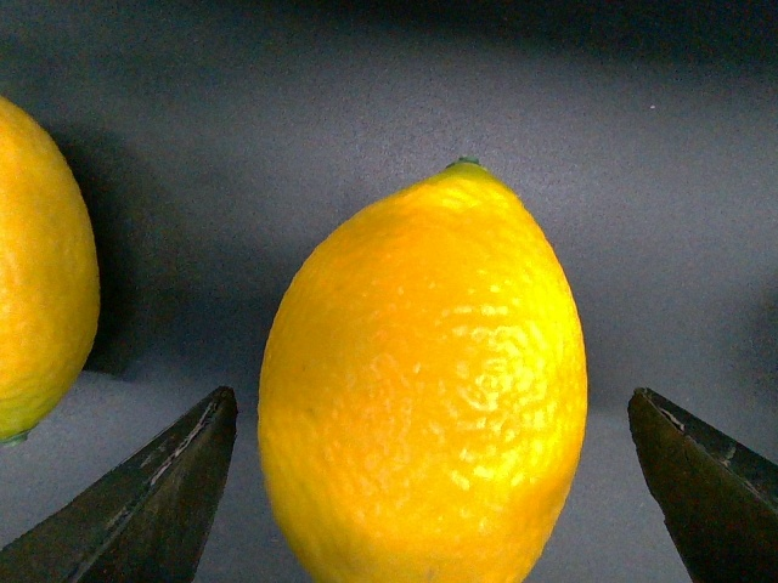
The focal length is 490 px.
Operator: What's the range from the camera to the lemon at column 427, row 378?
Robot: Approx. 68 mm.
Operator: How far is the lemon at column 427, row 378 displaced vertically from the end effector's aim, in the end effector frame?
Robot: Up: 26 mm.
